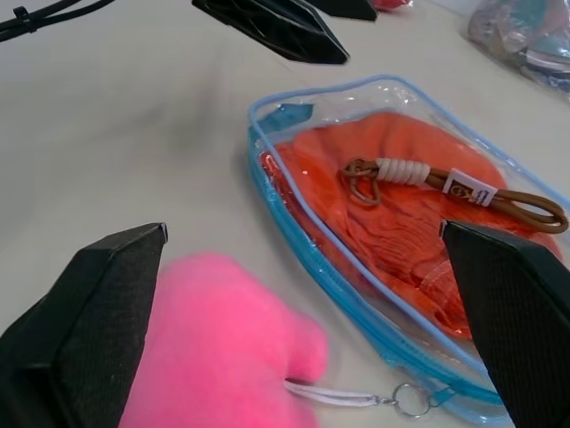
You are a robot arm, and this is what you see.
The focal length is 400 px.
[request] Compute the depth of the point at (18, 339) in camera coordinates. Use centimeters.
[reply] 5.7 cm
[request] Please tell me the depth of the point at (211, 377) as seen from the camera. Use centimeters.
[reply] 15.5 cm
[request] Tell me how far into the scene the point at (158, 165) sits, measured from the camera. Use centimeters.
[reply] 30.2 cm
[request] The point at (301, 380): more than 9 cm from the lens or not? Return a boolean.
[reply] True
